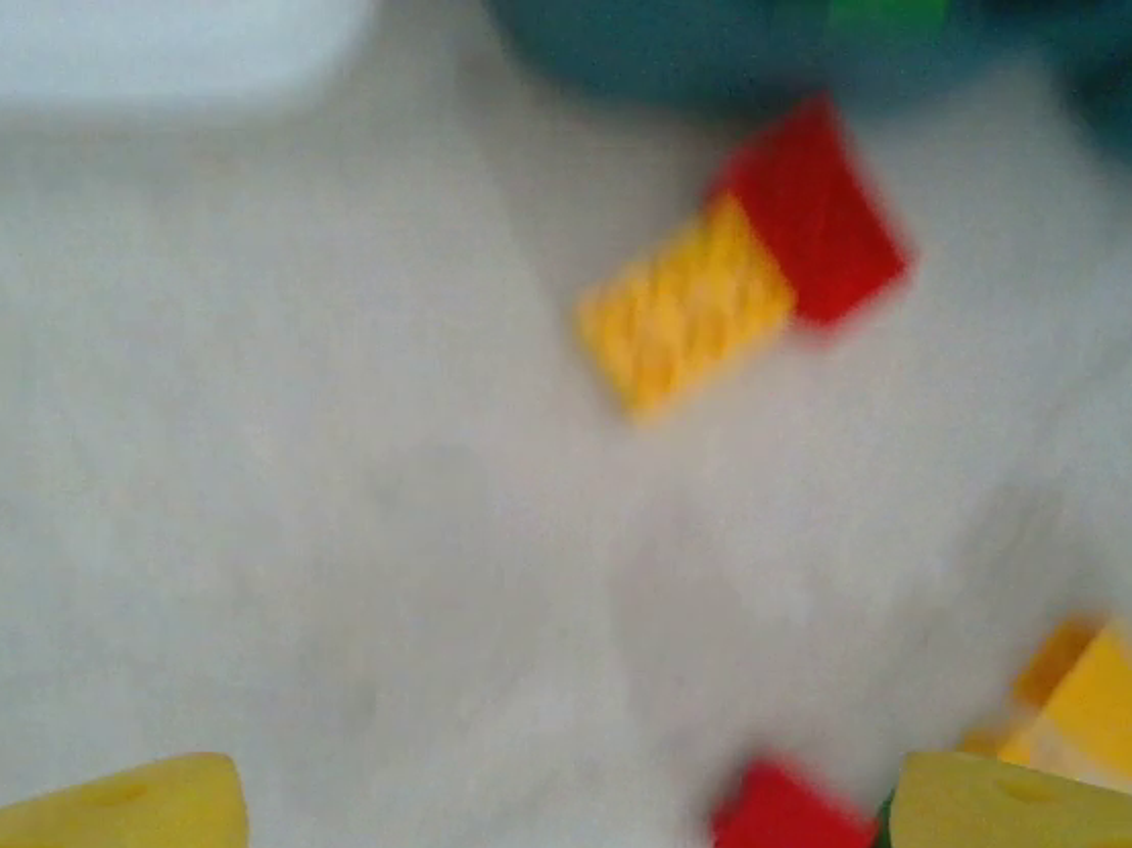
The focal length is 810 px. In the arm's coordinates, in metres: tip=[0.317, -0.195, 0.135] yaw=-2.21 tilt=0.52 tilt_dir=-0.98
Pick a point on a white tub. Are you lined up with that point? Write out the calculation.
White tub: pixel (84, 56)
Going straight down, the gripper lands at: (477, 645)
Error right in the image ≈ -0.094 m
Error up in the image ≈ 0.145 m
Image right, in the arm's axes = (cos(yaw), sin(yaw)) = (cos(-2.21), sin(-2.21)) = (-0.597, -0.803)
Image up, in the arm's axes = (-sin(yaw), cos(yaw)) = (0.803, -0.597)
Move = error right * image right + error up * image up = -0.094 * (-0.597, -0.803) + 0.145 * (0.803, -0.597) = (0.173, -0.011) m
Target = tip + move = (0.317, -0.195) + (0.173, -0.011) = (0.490, -0.206) m
Distance to move = sqrt(0.173^2 + (-0.011)^2) = 0.173 m
Lined up (within 0.02 m)? 0.173 >= 0.02, so no
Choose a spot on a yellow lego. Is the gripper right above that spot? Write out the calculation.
Yellow lego: pixel (691, 307)
Going straight down, the gripper lands at: (477, 645)
Error right in the image ≈ 0.051 m
Error up in the image ≈ 0.084 m
Image right, in the arm's axes = (cos(yaw), sin(yaw)) = (cos(-2.21), sin(-2.21)) = (-0.597, -0.803)
Image up, in the arm's axes = (-sin(yaw), cos(yaw)) = (0.803, -0.597)
Move = error right * image right + error up * image up = 0.051 * (-0.597, -0.803) + 0.084 * (0.803, -0.597) = (0.037, -0.091) m
Target = tip + move = (0.317, -0.195) + (0.037, -0.091) = (0.354, -0.286) m
Distance to move = sqrt(0.037^2 + (-0.091)^2) = 0.098 m
Lined up (within 0.02 m)? 0.098 >= 0.02, so no
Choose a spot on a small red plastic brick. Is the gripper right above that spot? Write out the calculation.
Small red plastic brick: pixel (783, 832)
Going straight down, the gripper lands at: (477, 645)
Error right in the image ≈ 0.075 m
Error up in the image ≈ -0.047 m
Image right, in the arm's axes = (cos(yaw), sin(yaw)) = (cos(-2.21), sin(-2.21)) = (-0.597, -0.803)
Image up, in the arm's axes = (-sin(yaw), cos(yaw)) = (0.803, -0.597)
Move = error right * image right + error up * image up = 0.075 * (-0.597, -0.803) + (-0.047) * (0.803, -0.597) = (-0.083, -0.032) m
Target = tip + move = (0.317, -0.195) + (-0.083, -0.032) = (0.234, -0.227) m
Distance to move = sqrt((-0.083)^2 + (-0.032)^2) = 0.089 m
Lined up (within 0.02 m)? 0.089 >= 0.02, so no
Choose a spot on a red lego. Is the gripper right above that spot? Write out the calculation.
Red lego: pixel (797, 182)
Going straight down, the gripper lands at: (477, 645)
Error right in the image ≈ 0.077 m
Error up in the image ≈ 0.114 m
Image right, in the arm's axes = (cos(yaw), sin(yaw)) = (cos(-2.21), sin(-2.21)) = (-0.597, -0.803)
Image up, in the arm's axes = (-sin(yaw), cos(yaw)) = (0.803, -0.597)
Move = error right * image right + error up * image up = 0.077 * (-0.597, -0.803) + 0.114 * (0.803, -0.597) = (0.046, -0.130) m
Target = tip + move = (0.317, -0.195) + (0.046, -0.130) = (0.363, -0.325) m
Distance to move = sqrt(0.046^2 + (-0.130)^2) = 0.138 m
Lined up (within 0.02 m)? 0.138 >= 0.02, so no
